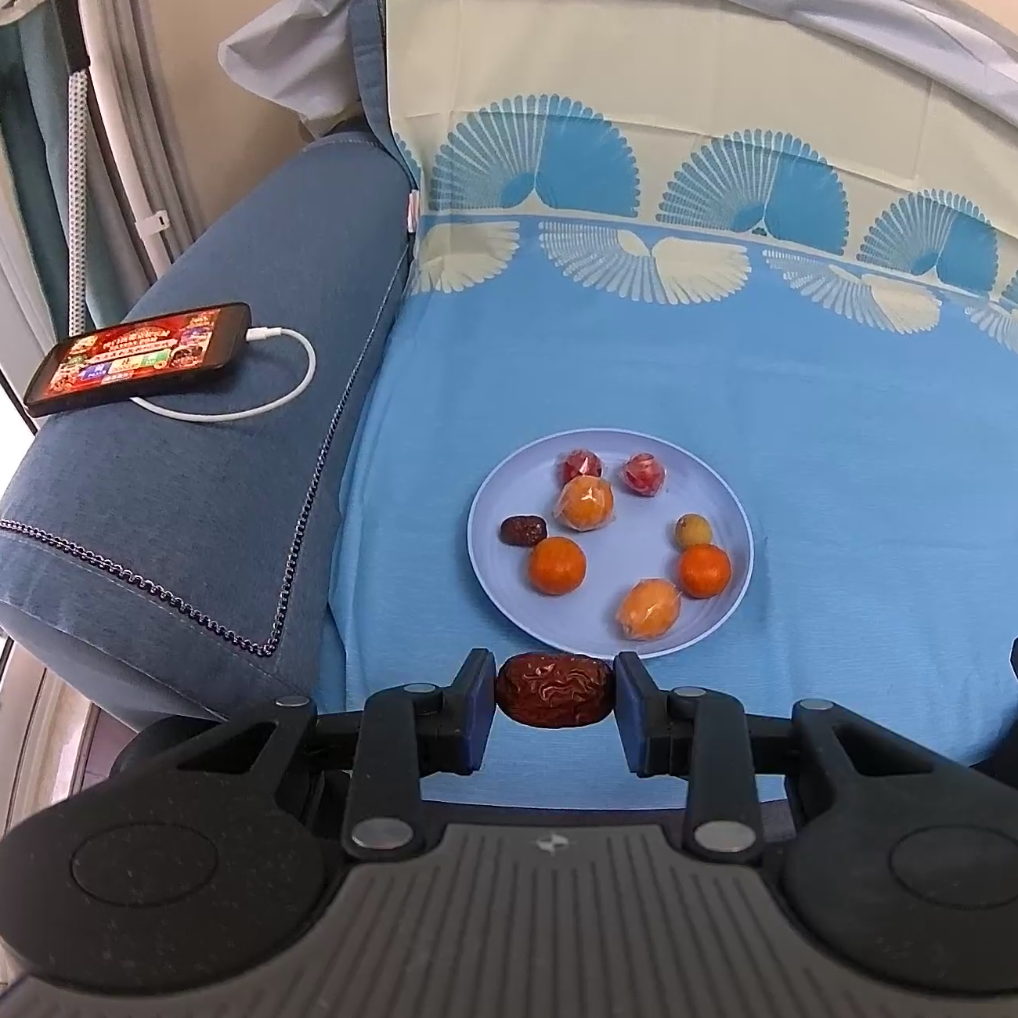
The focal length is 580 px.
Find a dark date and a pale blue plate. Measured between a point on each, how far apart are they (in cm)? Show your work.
Dark date: at (524, 531), depth ≈ 40.4 cm
Pale blue plate: at (496, 502), depth ≈ 42.9 cm
Gap across the image ≈ 3.0 cm
Depth gap = 42.9 - 40.4 = 2.5 cm
Distance = √(gap across the image² + depth gap²) = √(3.0² + 2.5²) = 3.9 cm
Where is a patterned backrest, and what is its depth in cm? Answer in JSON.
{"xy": [731, 102], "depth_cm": 56.7}
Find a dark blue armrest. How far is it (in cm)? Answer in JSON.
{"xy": [207, 471], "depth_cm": 28.4}
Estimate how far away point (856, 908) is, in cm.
4.4
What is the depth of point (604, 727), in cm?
34.0
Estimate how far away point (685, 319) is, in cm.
60.7
